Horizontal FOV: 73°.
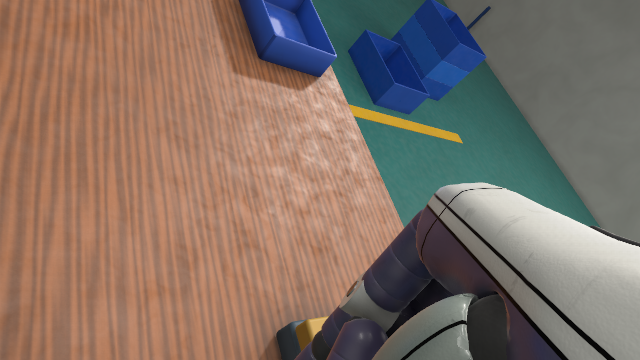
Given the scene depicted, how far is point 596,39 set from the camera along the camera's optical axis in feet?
15.52

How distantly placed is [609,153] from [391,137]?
3018 millimetres

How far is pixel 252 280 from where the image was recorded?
680 mm

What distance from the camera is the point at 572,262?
0.226ft

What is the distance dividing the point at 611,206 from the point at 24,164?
17.085 feet

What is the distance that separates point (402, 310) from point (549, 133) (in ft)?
18.26

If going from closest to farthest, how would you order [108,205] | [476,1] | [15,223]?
[15,223], [108,205], [476,1]

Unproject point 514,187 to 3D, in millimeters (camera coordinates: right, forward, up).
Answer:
(1682, 3752, -65)

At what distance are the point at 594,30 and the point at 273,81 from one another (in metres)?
5.05

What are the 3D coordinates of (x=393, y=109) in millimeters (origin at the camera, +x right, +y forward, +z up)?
(540, 3187, 518)

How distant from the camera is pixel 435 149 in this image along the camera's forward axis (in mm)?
3242

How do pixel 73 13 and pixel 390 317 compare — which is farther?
pixel 73 13

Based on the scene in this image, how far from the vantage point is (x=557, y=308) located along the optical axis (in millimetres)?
64

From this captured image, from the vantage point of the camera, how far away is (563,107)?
16.182 feet

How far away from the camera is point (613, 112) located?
14.934 feet

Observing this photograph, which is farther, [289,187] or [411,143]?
[411,143]

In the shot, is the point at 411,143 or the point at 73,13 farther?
the point at 411,143

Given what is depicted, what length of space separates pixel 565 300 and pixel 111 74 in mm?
816

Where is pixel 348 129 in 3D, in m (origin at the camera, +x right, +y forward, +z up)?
(0.073, 1.112, 0.129)

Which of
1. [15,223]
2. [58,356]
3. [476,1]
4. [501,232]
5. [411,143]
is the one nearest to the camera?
[501,232]

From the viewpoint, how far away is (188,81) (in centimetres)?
85.5

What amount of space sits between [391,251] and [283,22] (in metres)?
1.18

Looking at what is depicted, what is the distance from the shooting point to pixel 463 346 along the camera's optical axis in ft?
0.25
